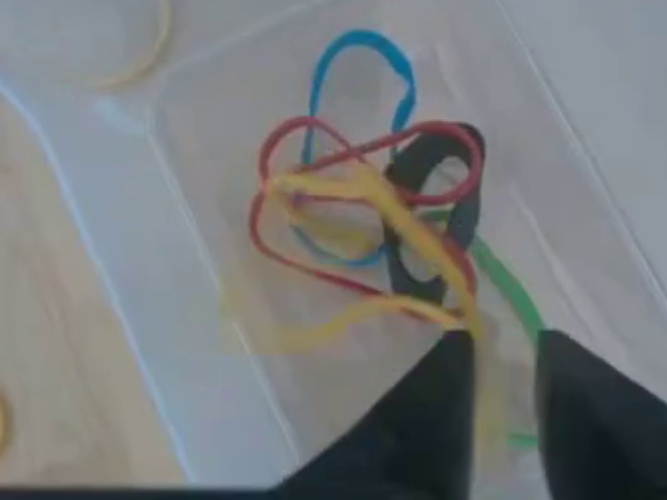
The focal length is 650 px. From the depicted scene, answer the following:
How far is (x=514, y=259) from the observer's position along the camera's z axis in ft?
0.609

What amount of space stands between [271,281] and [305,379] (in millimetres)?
30

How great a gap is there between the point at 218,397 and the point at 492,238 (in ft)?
0.304

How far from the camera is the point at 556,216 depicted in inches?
7.31

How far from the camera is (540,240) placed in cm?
18.5

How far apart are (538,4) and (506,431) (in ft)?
0.428

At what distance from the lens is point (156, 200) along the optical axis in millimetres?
207

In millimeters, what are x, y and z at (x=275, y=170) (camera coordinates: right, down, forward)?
(-16, -24, 202)

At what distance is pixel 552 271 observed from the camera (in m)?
0.183

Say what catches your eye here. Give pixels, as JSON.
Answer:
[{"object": "yellow band", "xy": [405, 216]}]

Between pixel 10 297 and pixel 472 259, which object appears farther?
pixel 10 297

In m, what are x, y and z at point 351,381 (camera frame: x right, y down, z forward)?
(0.006, 0.038, 0.189)

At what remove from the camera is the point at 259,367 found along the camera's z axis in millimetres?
194

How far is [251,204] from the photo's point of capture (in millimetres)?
202

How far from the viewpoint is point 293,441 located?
0.189 m

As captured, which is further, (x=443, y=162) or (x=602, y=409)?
(x=443, y=162)

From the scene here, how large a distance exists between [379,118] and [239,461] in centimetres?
10.9

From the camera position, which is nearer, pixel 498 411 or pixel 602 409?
pixel 602 409
